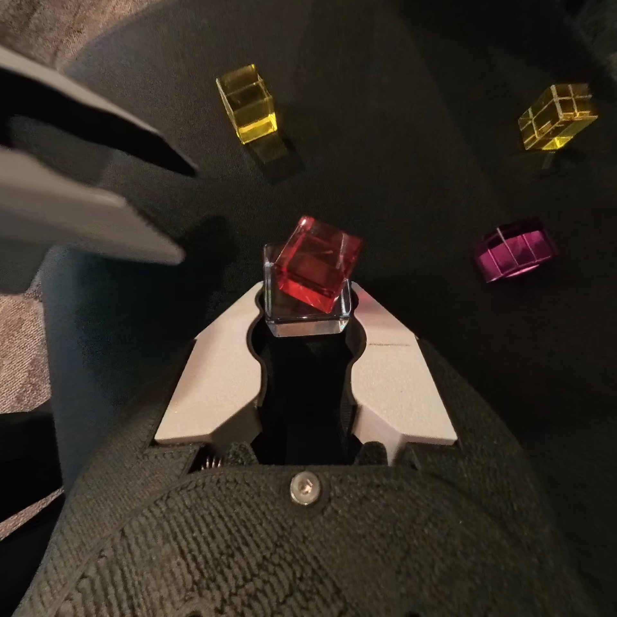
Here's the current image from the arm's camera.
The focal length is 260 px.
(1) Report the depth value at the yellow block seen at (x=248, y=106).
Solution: About 151 millimetres.
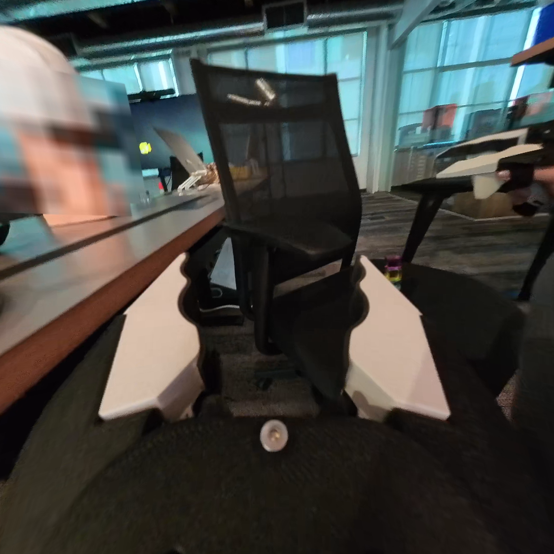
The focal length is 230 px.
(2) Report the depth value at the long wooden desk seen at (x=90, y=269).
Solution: About 268 millimetres.
